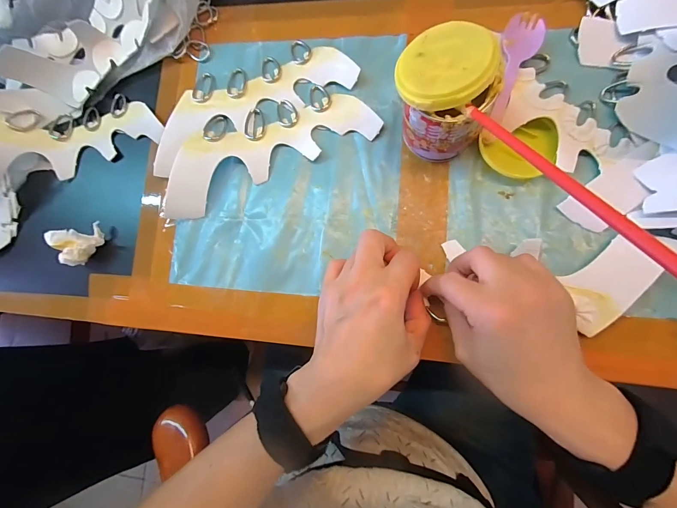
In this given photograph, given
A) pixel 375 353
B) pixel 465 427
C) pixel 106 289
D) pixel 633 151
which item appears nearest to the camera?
pixel 375 353

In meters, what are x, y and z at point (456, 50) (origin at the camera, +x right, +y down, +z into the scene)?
(0.077, -0.132, 0.218)

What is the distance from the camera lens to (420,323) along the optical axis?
9.98 inches

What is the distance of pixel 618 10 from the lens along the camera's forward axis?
269 millimetres

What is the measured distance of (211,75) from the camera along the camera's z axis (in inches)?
13.48

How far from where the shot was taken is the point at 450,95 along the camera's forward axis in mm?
212

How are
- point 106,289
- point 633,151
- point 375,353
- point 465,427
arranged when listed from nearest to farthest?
1. point 375,353
2. point 633,151
3. point 106,289
4. point 465,427

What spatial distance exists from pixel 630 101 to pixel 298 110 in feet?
0.895

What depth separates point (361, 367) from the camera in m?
0.222

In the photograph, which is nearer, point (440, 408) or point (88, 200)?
point (88, 200)

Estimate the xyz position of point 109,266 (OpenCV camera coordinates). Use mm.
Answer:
(-234, 12, 342)

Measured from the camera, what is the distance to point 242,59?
338 millimetres

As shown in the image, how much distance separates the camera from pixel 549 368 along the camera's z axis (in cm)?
20.1

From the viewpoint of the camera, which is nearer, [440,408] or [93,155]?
[93,155]

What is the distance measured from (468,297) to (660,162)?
0.185 metres

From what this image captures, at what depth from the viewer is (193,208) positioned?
0.311m

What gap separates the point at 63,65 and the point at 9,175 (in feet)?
0.426

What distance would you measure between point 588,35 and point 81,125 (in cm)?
49.2

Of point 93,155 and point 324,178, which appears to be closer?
point 324,178

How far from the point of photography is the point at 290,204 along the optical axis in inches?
12.28

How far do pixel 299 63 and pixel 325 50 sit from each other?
0.091 feet

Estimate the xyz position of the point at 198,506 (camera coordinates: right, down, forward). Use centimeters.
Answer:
(-9.1, 16.5, 21.8)

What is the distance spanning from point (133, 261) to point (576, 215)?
40.3cm
